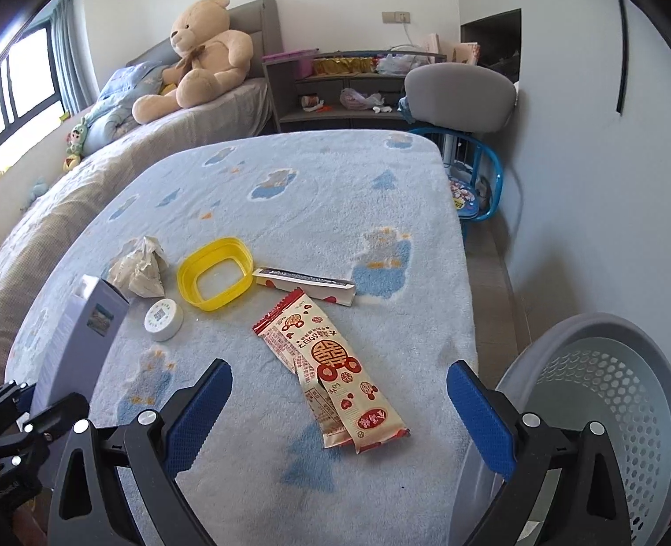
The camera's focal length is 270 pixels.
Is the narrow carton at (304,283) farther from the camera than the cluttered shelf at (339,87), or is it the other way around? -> The cluttered shelf.
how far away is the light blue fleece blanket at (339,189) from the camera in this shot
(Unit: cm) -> Around 31.7cm.
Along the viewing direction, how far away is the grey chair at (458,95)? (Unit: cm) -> Around 60.8cm.
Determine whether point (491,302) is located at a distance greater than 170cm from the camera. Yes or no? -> No.
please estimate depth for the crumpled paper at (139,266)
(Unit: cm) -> Around 21.3cm.
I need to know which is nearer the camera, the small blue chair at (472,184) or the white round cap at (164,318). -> The white round cap.
